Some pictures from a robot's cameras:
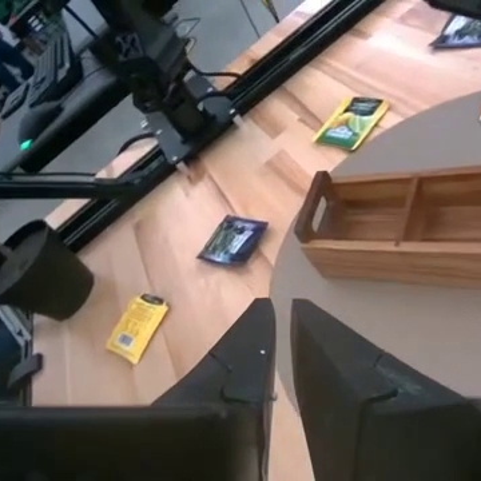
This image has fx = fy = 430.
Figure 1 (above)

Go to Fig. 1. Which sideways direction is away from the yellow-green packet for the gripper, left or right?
left

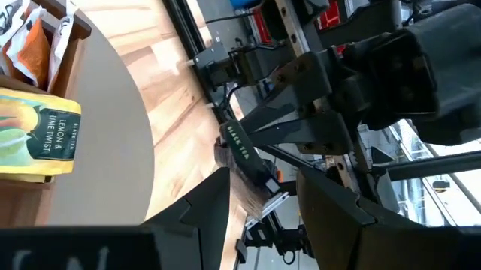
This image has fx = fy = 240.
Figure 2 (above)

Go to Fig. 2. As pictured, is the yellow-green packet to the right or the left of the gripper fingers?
left

